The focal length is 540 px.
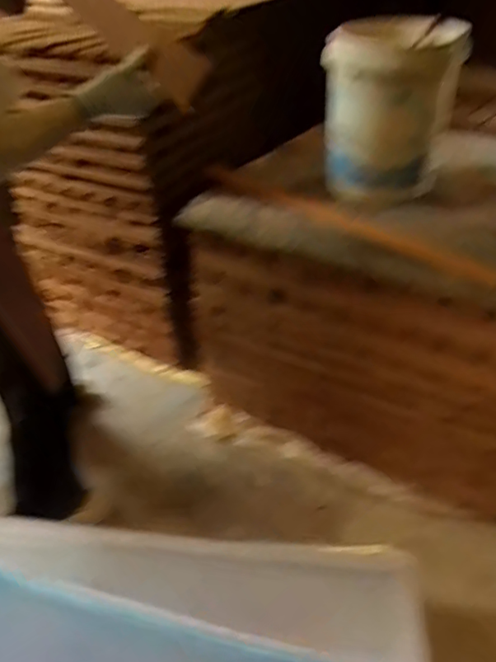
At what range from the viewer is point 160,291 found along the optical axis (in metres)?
1.76

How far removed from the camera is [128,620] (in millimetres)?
861

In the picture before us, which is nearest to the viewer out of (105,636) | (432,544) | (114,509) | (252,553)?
(105,636)

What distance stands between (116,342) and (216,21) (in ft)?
3.59

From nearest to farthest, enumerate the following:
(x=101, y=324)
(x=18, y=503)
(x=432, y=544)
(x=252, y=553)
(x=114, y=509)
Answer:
1. (x=252, y=553)
2. (x=432, y=544)
3. (x=114, y=509)
4. (x=18, y=503)
5. (x=101, y=324)

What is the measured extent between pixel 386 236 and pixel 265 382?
54.1cm

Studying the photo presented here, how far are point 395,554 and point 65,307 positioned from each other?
58.51 inches

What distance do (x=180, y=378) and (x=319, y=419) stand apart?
0.54 m

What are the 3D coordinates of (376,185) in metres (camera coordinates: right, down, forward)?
(0.311, -0.351, 1.311)

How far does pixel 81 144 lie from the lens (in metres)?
1.38

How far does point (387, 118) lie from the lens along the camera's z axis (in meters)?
1.22

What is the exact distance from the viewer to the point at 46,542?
3.662 ft

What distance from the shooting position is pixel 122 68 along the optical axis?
31.43 inches

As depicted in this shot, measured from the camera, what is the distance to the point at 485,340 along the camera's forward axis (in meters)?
1.11

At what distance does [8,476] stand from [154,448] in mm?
431

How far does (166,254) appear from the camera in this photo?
1657 mm

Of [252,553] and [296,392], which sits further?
[296,392]

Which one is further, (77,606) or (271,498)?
(271,498)

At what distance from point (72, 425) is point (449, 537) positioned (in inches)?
48.16

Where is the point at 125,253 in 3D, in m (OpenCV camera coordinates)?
(-0.371, -0.234, 1.656)

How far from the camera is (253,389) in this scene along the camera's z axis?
61.38 inches

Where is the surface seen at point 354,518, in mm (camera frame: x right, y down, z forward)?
(279, 491, 1398)

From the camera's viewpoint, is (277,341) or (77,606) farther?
(277,341)
